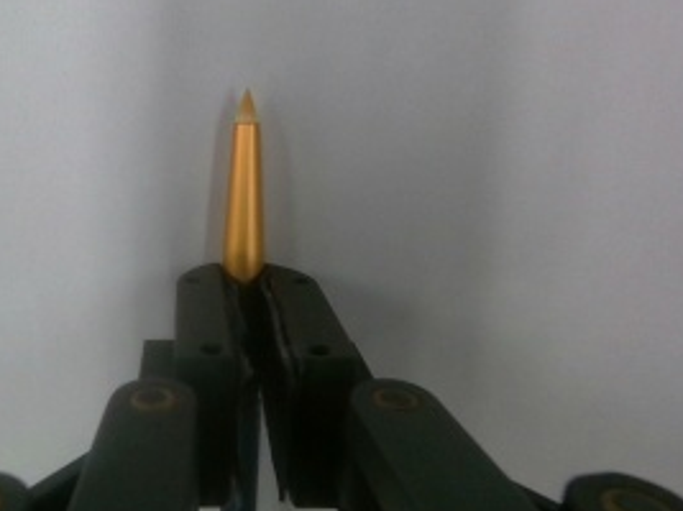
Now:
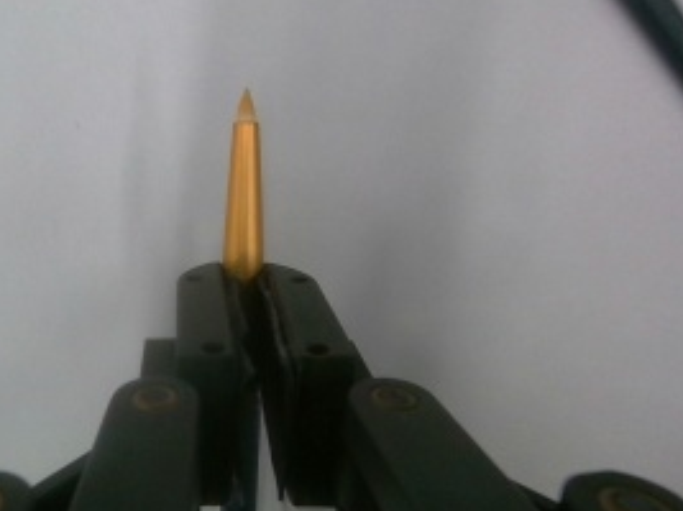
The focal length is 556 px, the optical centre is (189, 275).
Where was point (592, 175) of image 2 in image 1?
[662, 14]
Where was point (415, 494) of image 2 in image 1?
on the gripper
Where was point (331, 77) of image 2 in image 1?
out of view
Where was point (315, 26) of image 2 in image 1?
out of view
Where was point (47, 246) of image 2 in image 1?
out of view
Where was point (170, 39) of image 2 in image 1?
out of view
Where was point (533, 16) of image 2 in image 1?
out of view
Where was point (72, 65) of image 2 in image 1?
out of view
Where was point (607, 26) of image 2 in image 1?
out of view
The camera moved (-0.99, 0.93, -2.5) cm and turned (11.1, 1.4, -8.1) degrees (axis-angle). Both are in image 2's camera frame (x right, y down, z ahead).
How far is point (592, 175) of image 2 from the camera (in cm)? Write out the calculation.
In image 1: (662, 14)
Lens distortion: small
Corrected for the turn = (662, 14) rotated by (-11.1, -1.4, 8.1) degrees = (636, 201)
Disparity in x = 636 - 592 = 44 px
Pixels from centre = 636 - 189 = 447 px
Depth = (focal length * move right - pixels from centre * move ahead) / disparity = (556 * (-0.99) - 447 * (-2.5)) / 44 = (-550.44 - (-1117.5)) / 44 = 567.06 / 44 = 12.9 cm
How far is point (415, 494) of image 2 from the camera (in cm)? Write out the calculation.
In image 1: it moves with the camera, so can't triangulate
Estimated depth ~ 5.3 cm
